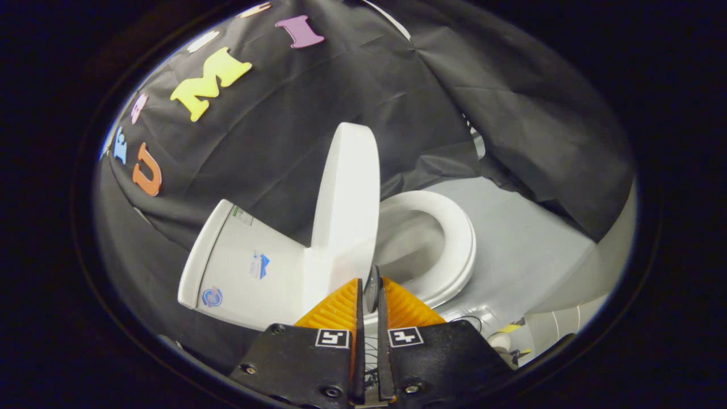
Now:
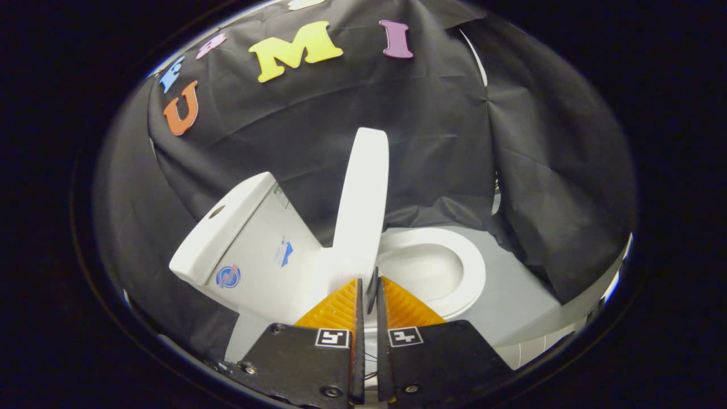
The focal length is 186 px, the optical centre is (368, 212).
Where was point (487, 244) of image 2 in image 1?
[487, 190]
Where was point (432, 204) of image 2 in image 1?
[414, 166]
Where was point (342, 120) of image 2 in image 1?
[284, 122]
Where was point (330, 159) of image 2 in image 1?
[293, 161]
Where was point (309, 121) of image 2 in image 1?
[255, 135]
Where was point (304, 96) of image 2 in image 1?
[239, 116]
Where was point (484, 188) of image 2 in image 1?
[458, 133]
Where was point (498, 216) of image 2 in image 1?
[487, 157]
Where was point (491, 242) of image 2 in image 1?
[490, 186]
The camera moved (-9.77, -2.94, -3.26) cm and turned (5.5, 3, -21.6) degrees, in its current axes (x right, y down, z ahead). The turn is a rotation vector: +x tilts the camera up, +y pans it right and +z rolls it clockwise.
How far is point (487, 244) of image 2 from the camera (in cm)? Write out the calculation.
Match in image 1: (487, 190)
Lens distortion: too large to triangulate
Depth by eye ≈ 81.2 cm
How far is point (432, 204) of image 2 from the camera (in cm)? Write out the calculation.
Match in image 1: (414, 166)
Lens distortion: too large to triangulate
Depth by eye ≈ 99.5 cm
